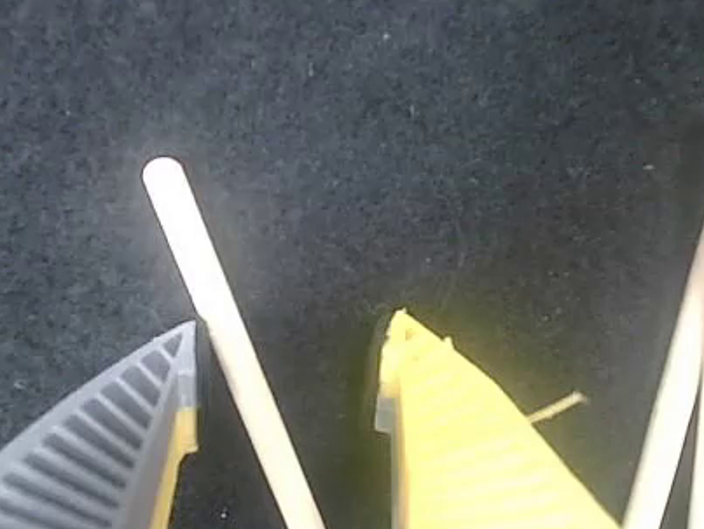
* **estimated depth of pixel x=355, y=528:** 13.7 centimeters.
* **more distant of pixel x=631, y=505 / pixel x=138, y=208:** Pixel x=631, y=505.
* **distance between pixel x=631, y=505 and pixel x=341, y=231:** 7.3 centimeters.
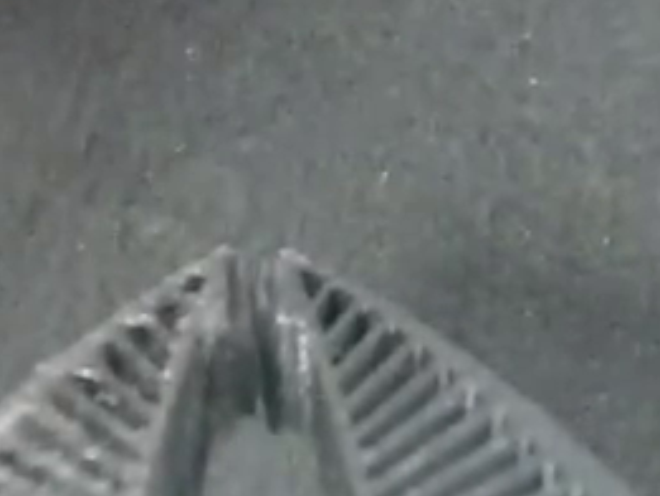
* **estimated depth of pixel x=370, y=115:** 17.3 centimeters.
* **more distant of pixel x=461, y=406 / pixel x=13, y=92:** Pixel x=13, y=92.
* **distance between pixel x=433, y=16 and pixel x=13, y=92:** 6.5 centimeters.
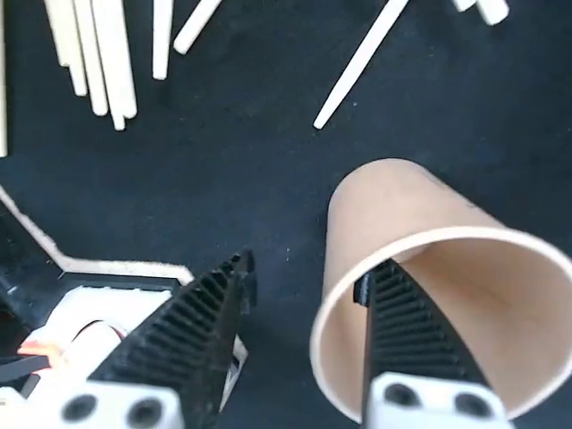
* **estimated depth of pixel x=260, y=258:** 20.6 centimeters.
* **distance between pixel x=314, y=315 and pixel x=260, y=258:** 4.6 centimeters.
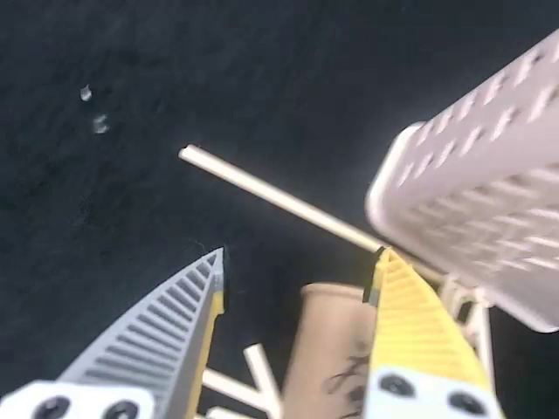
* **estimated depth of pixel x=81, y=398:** 7.0 centimeters.
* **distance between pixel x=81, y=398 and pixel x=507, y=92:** 15.7 centimeters.
